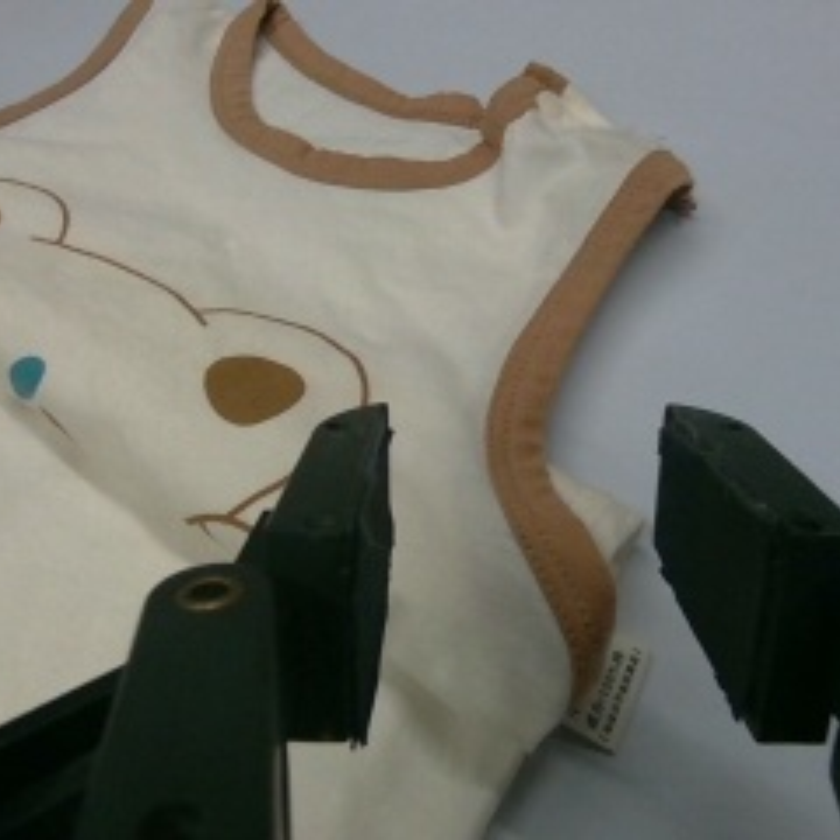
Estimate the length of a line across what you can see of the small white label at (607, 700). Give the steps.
True size ≈ 1.8 cm
Edges: (588, 739), (635, 645)
Apparent size = √((635 − 588)² + (739 − 645)²) = 105 px
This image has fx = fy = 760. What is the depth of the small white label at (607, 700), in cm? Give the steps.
Depth = focal length × true size / apparent size = 760 × 1.8 / 105 = 13.0 cm
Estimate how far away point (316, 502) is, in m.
0.07
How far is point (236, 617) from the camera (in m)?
0.06
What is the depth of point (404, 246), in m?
0.20
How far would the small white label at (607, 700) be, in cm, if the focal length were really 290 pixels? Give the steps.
Depth = focal length × true size / apparent size = 290 × 1.8 / 105 = 5.0 cm
